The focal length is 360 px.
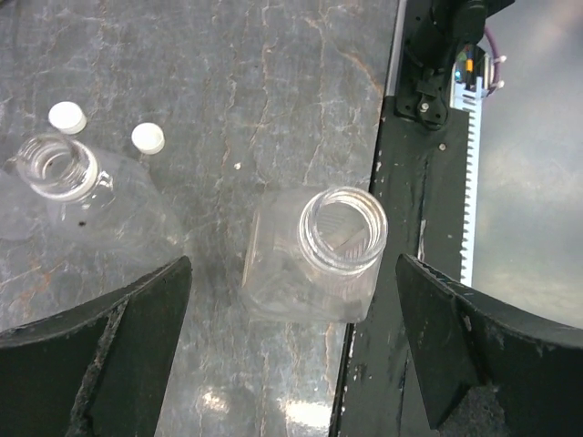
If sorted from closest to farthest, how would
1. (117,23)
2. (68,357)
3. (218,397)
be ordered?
1. (68,357)
2. (218,397)
3. (117,23)

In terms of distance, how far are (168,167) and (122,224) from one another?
17.9 cm

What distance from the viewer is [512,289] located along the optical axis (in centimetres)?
40.6

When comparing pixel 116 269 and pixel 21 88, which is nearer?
pixel 116 269

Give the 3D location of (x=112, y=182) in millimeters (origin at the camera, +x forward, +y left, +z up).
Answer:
(196, 102, 21)

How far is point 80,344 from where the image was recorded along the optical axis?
2.93 inches

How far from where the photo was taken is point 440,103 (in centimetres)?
44.5

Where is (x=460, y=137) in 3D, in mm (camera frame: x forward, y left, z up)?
(446, -205, 103)

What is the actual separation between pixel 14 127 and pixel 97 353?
0.400 m

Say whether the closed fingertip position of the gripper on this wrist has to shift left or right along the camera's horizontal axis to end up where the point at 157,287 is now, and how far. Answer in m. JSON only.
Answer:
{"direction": "left", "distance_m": 0.043}

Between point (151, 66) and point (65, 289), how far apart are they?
0.260 m

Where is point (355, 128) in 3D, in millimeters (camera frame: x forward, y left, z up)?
(430, -71, 110)

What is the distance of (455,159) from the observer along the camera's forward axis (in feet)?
1.431

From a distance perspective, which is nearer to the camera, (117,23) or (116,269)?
(116,269)

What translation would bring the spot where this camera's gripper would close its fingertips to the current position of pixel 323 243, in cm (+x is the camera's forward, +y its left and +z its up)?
(1.0, -1.4, 0.8)

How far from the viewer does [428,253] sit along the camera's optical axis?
40.0 centimetres

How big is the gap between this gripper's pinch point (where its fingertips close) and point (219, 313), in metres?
0.230

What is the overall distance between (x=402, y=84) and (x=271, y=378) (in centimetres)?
37.3

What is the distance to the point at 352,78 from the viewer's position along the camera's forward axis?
1.466 feet

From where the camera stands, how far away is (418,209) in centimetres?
41.4

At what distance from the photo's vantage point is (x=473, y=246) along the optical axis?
41.2 centimetres

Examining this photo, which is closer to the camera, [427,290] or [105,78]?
[427,290]

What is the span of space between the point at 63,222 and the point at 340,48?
389 millimetres

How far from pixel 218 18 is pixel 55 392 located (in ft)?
1.541

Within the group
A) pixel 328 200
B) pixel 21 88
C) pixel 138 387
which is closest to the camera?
pixel 138 387

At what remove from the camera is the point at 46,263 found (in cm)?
34.0

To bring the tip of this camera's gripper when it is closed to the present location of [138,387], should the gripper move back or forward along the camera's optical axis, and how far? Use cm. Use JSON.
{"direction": "back", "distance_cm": 4.9}
